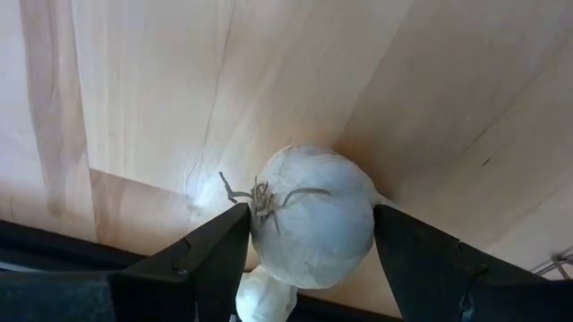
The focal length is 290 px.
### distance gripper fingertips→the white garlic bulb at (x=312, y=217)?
1.9 cm

